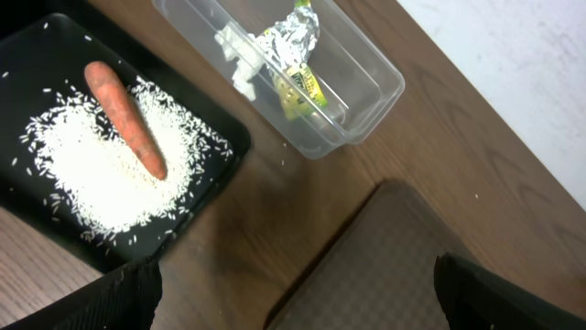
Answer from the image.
How is the carrot positioned relative to the camera? Give its x, y, z in inches, where the axes are x right, y up, z backward.
(-7.3, 3.1, -11.3)
